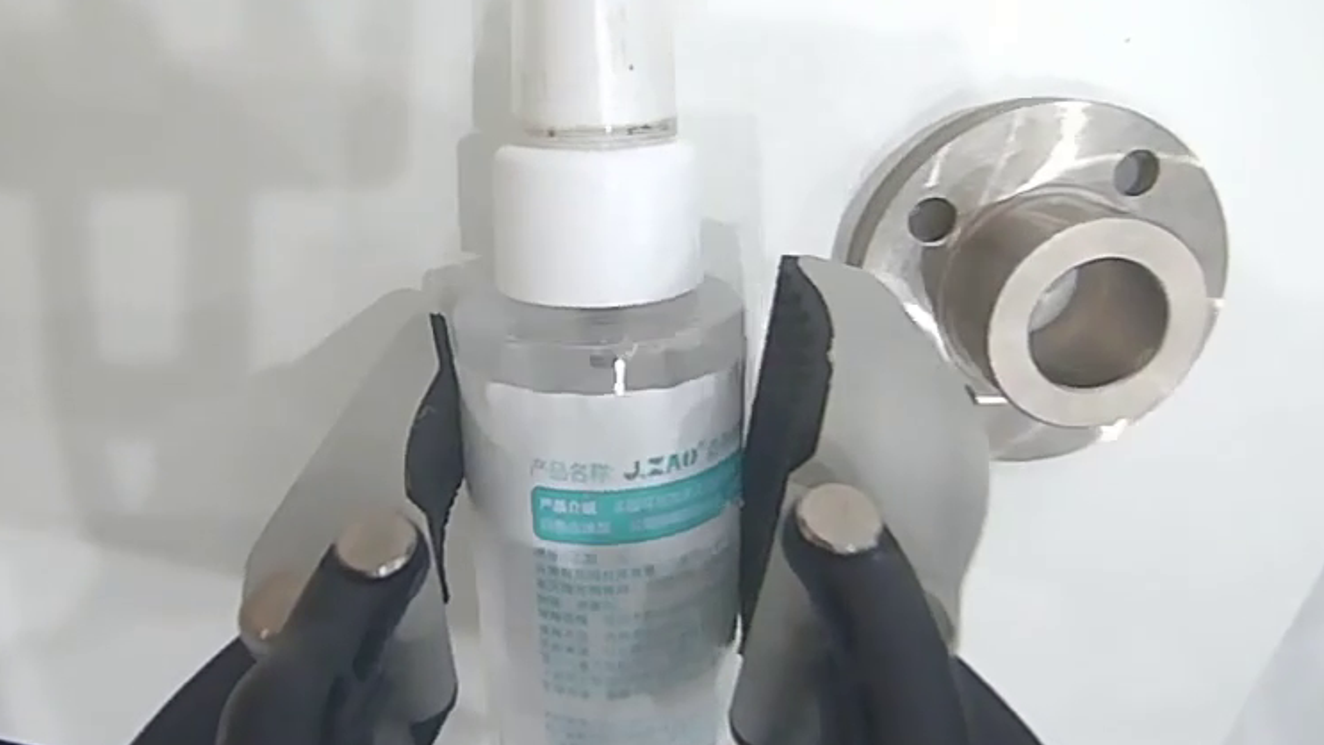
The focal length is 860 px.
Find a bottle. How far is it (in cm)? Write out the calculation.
Position in the image: (596, 346)
Edge pixels: (462, 408), (742, 408)
Span in pixels = 742 - 462 = 280 px
Physical span ≈ 3.4 cm
Distance from the camera = focal length · physical span / span in pixels = 860 · 3.4 / 280 = 10.4 cm
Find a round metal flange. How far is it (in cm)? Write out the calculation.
Position in the image: (1054, 241)
Edge pixels: (952, 120), (1165, 396)
Span in pixels = √((1165 - 952)² + (396 - 120)²) = 349 px
Physical span ≈ 4.9 cm
Distance from the camera = focal length · physical span / span in pixels = 860 · 4.9 / 349 = 12.1 cm
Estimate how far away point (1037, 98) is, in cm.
12.3
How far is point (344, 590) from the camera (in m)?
0.08
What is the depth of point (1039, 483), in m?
0.14
